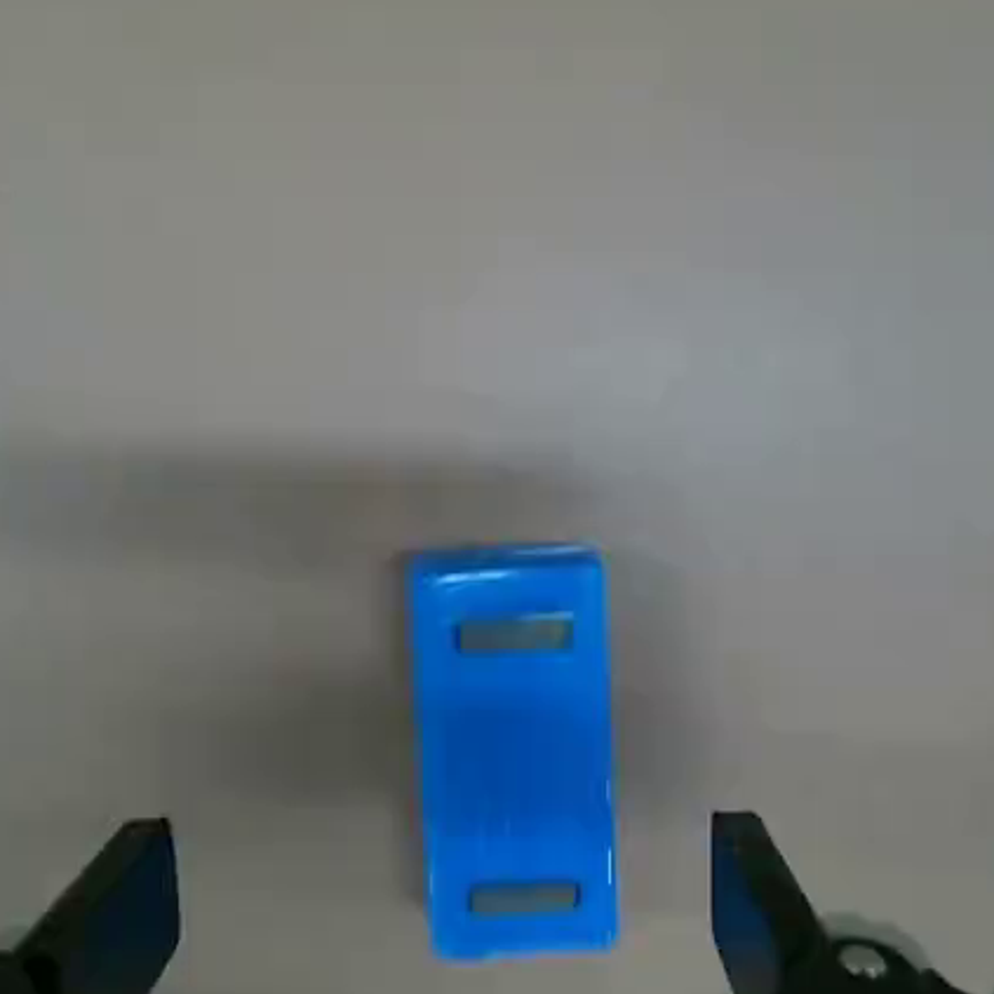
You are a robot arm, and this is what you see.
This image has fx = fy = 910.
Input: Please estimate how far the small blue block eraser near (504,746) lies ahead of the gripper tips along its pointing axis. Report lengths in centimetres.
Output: 8cm
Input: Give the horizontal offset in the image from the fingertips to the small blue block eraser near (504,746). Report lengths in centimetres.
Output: 1cm to the right
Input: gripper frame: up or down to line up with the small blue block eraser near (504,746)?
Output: down
